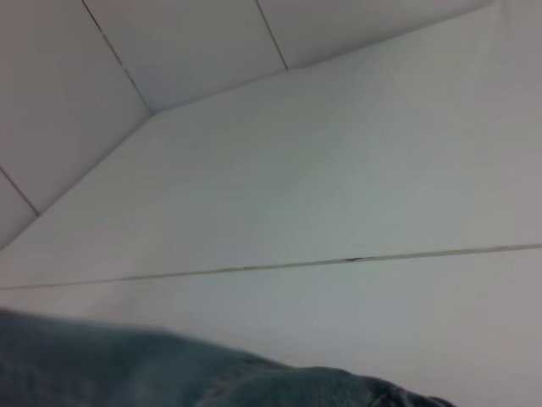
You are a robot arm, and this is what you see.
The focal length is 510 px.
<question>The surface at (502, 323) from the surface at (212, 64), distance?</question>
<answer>85.1 centimeters</answer>
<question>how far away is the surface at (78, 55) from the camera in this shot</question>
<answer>104.3 centimeters</answer>
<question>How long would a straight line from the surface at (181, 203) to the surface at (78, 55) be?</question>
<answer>53.1 centimeters</answer>
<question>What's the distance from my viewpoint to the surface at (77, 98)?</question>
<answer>103.6 centimeters</answer>
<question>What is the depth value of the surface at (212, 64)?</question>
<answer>103.2 centimeters</answer>
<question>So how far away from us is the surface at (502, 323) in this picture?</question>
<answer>30.0 centimeters</answer>
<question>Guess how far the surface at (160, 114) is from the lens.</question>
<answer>120.4 centimeters</answer>
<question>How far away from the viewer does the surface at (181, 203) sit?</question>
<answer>69.7 centimeters</answer>
